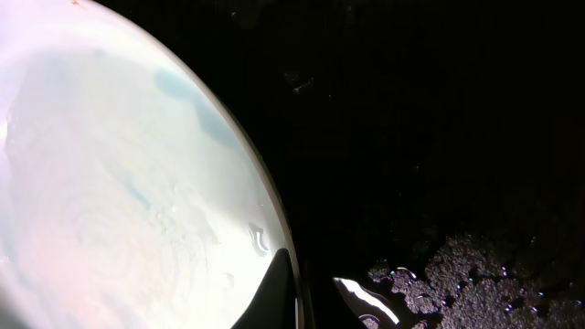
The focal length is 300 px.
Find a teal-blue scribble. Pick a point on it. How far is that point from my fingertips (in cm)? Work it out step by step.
Where the fingertips would meet: pixel (289, 272), depth ≈ 9.5 cm
Teal-blue scribble: pixel (175, 86), depth ≈ 10.0 cm
Ahead = object depth − fingertip depth = 10.0 − 9.5 = 0.5 cm
Right of the fingertips ≈ -3.8 cm
Down from the fingertips ≈ -6.1 cm
Straight-line distance = √(ahead² + right² + down²) = √(0.5² + (-3.8)² + (-6.1)²) = 7.2 cm
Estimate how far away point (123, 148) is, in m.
0.115
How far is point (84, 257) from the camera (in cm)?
13.4
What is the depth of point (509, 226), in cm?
8.2
